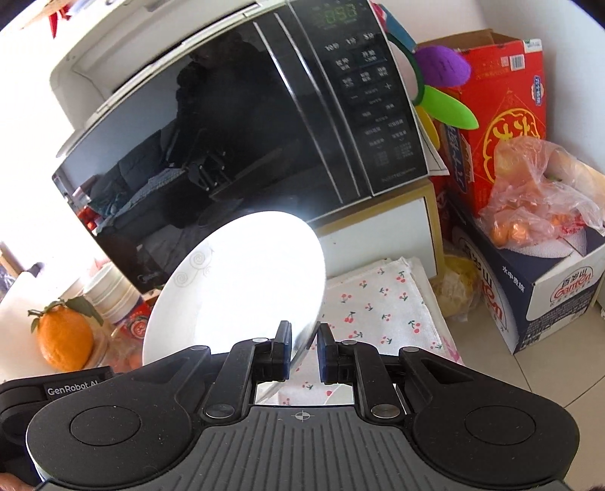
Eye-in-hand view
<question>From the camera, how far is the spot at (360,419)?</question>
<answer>Its depth is about 5.5 centimeters.</answer>
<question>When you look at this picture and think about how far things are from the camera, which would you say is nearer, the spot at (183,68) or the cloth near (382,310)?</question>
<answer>The spot at (183,68) is closest.</answer>
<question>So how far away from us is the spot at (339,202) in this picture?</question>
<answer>About 31.0 centimeters.</answer>
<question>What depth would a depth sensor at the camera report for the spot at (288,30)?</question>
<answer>The spot at (288,30) sits about 19.4 centimeters away.</answer>
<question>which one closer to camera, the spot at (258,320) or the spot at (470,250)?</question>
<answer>The spot at (258,320), by the look of it.</answer>
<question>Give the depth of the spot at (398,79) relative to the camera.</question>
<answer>That's 22.6 centimeters.</answer>
